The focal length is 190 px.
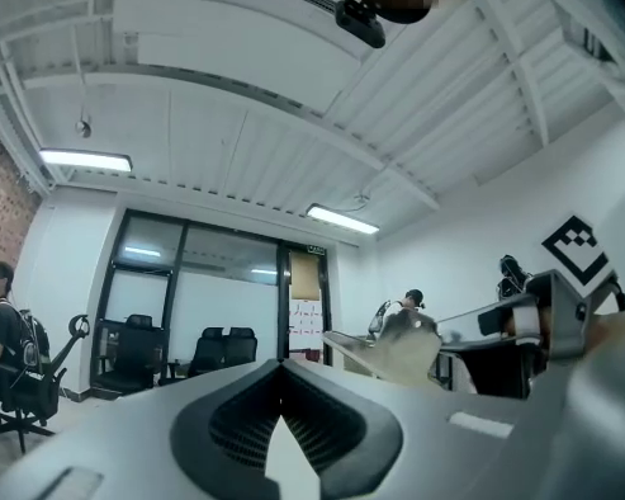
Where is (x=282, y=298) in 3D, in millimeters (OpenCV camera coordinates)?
(-466, 767, 2898)

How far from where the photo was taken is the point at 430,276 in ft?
8.818

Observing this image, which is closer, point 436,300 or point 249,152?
point 249,152

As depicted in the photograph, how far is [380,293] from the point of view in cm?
333.0

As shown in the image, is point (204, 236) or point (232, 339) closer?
point (232, 339)

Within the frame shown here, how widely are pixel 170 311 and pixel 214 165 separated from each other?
1934 millimetres

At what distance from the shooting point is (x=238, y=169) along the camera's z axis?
84.43 inches

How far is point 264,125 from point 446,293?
3.028 metres

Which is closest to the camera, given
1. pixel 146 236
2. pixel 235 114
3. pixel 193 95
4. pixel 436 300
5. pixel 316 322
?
pixel 193 95

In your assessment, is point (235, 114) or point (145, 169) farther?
point (145, 169)

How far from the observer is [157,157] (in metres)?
1.707

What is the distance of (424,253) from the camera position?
9.387 ft

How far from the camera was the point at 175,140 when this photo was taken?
1586 millimetres

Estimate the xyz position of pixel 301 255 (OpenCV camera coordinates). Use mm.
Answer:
(-201, 100, 3419)

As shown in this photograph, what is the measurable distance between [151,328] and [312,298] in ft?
8.000

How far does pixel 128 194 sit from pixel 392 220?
414.3 cm

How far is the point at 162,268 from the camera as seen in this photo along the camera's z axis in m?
2.076

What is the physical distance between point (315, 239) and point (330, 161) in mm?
1519

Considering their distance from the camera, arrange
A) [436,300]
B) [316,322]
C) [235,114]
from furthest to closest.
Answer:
[316,322], [436,300], [235,114]

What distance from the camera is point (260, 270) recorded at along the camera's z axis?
290.9 cm

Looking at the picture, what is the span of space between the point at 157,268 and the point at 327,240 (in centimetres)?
278.2

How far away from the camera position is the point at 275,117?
1.420 m

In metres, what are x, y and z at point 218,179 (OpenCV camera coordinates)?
(-1.193, -0.946, 2.237)
